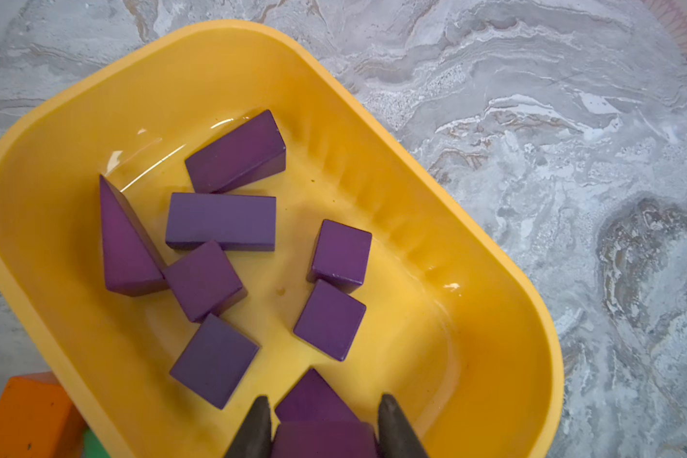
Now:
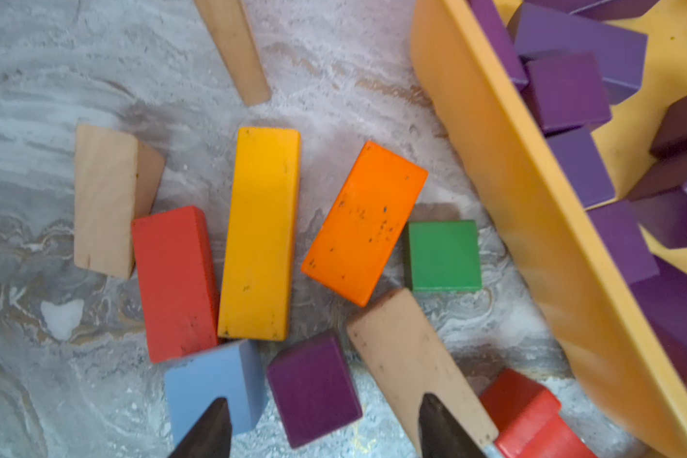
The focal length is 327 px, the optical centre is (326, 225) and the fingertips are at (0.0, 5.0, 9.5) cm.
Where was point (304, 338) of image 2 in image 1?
out of view
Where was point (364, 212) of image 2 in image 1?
out of view
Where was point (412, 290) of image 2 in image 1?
out of view
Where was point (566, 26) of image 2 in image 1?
[210, 206]
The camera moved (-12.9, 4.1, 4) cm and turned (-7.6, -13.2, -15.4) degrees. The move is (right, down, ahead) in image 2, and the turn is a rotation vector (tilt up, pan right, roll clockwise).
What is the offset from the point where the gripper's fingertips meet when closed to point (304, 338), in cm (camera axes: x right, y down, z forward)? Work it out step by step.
In image 1: out of view, so can't triangulate
Depth by eye ≈ 15.3 cm
Right of the camera ≈ -1.0 cm
Down from the camera ≈ 5.0 cm
Offset = (right, down, depth) - fingertips = (-1.0, 5.0, 15.3) - (0.0, 5.0, 9.5) = (-1.0, 0.0, 5.8) cm
Is that point where the fingertips would close? no
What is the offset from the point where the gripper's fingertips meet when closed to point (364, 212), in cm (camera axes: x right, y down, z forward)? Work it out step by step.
In image 1: out of view, so can't triangulate
Depth by eye ≈ 13.2 cm
Right of the camera = (x - centre x) * depth / focal length = (364 - 326) * 13.2 / 327 = 1.5 cm
Down from the camera = (y - centre y) * depth / focal length = (212 - 225) * 13.2 / 327 = -0.5 cm
Offset = (right, down, depth) - fingertips = (1.5, -0.5, 13.2) - (0.0, 5.0, 9.5) = (1.5, -5.5, 3.7) cm
Is that point where the fingertips would close? no
